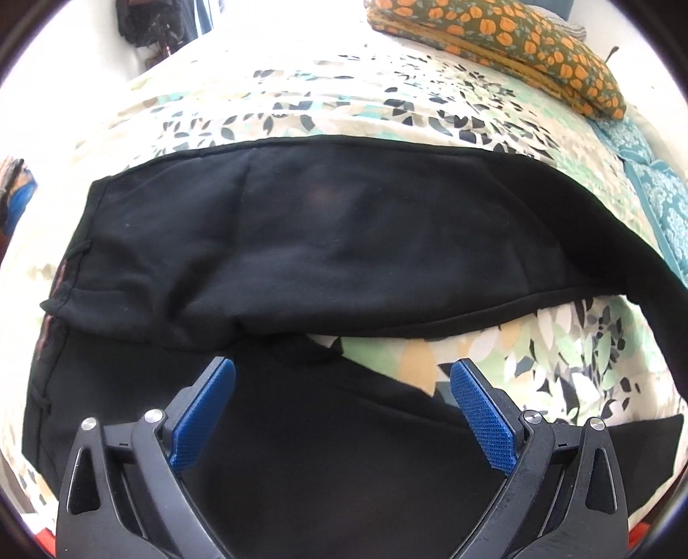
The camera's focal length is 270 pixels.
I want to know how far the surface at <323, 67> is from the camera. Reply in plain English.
In camera coordinates, the surface at <323, 67> has a depth of 13.7 in.
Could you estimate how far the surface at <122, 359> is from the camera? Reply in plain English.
The surface at <122, 359> appears at a camera distance of 5.2 in.
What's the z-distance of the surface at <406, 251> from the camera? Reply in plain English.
Seen from the camera, the surface at <406, 251> lies at a depth of 7.6 in.
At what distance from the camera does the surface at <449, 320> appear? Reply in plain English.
Along the camera's viewing axis, the surface at <449, 320> is 6.4 in out.
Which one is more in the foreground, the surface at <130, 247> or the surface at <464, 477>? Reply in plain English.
Weighing the surface at <130, 247> against the surface at <464, 477> for camera distance, the nearer is the surface at <464, 477>.
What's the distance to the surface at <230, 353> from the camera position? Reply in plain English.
Looking through the camera, the surface at <230, 353> is about 5.6 in away.
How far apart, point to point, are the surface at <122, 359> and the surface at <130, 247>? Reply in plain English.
A straight line from the surface at <122, 359> to the surface at <130, 247> would be 3.5 in long.
